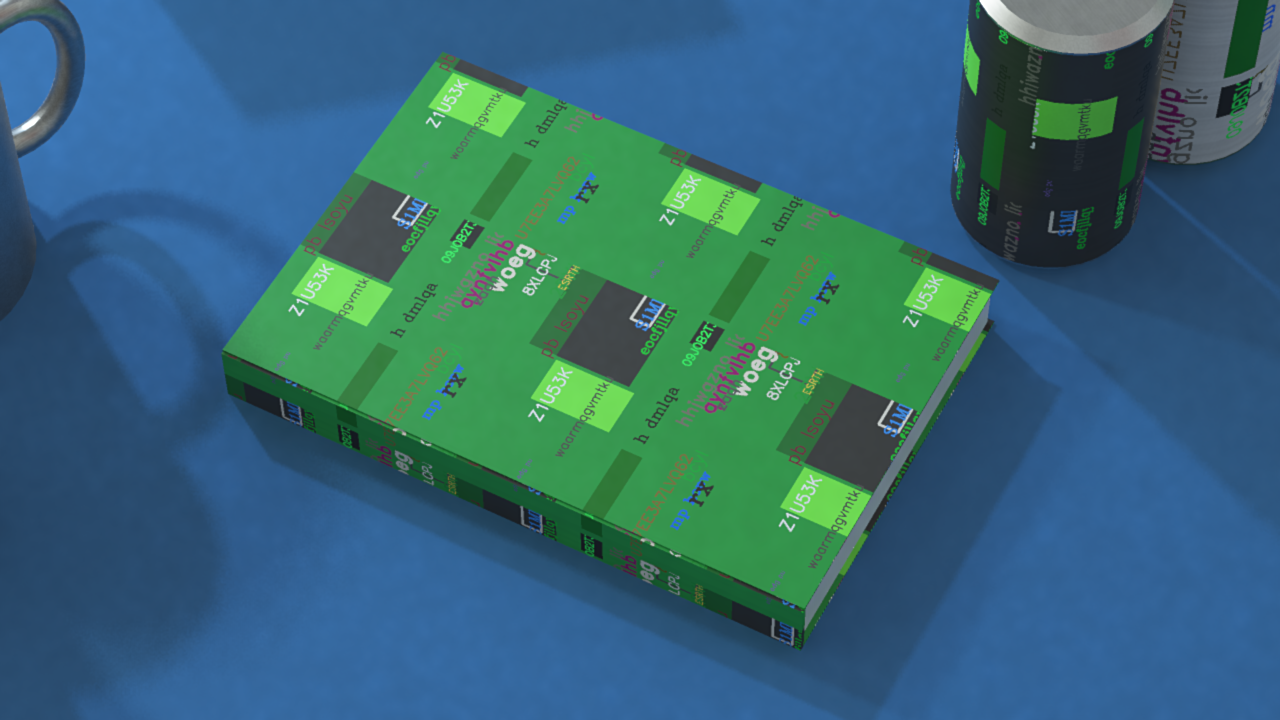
Prompt: depth of the book at (x=615, y=345)
Response: Roughly 1.21 metres.

Prompt: depth of point (x=413, y=333)
Response: Roughly 1.21 metres.

Prompt: depth of point (x=956, y=661)
Response: Roughly 1.17 metres.

Prompt: depth of point (x=793, y=318)
Response: Roughly 1.22 metres.

Prompt: depth of point (x=1215, y=351)
Response: Roughly 1.24 metres.

